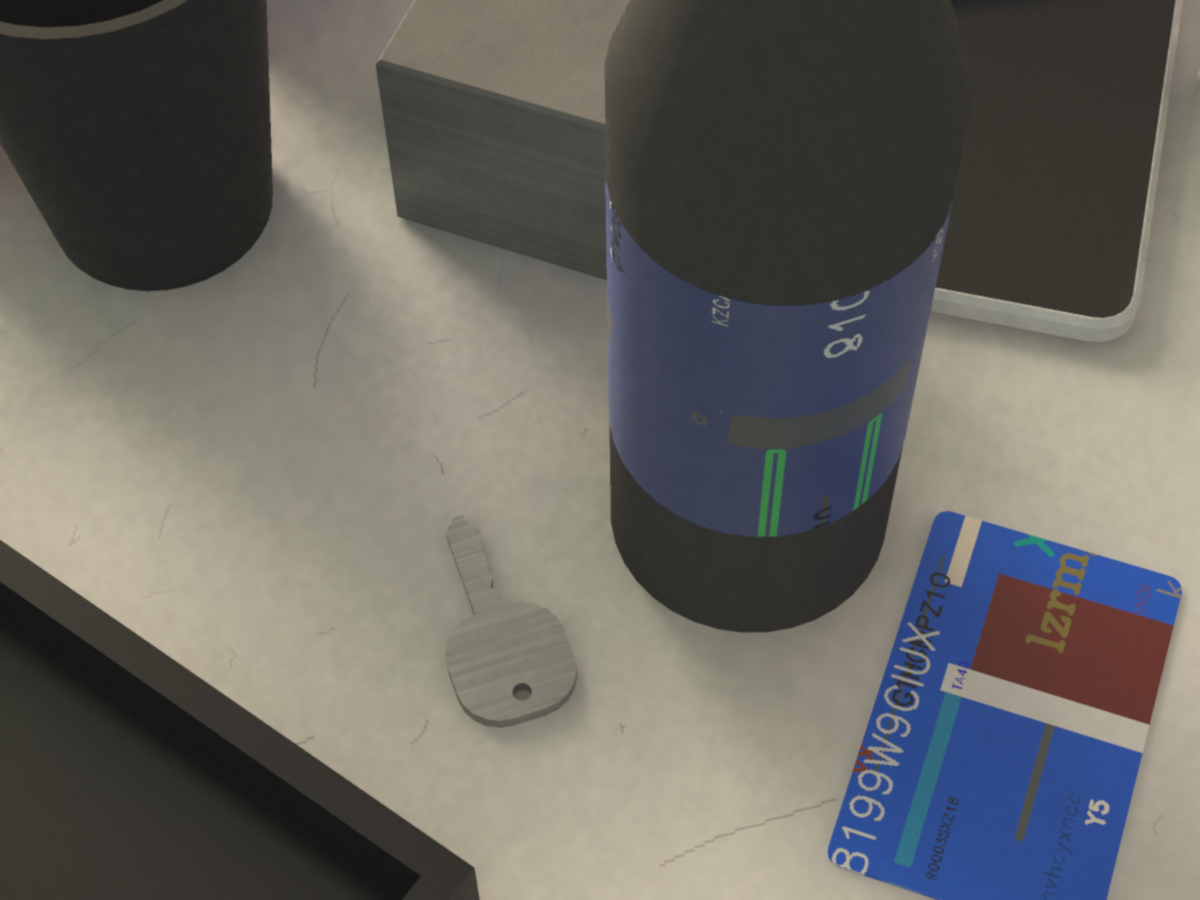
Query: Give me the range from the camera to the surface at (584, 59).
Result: ~46 cm
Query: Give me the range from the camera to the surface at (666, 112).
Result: ~33 cm
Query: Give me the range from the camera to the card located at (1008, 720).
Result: ~44 cm
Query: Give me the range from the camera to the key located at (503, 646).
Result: ~44 cm
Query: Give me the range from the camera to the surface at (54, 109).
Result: ~43 cm
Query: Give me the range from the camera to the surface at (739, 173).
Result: ~33 cm
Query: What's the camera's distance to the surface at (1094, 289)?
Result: ~49 cm
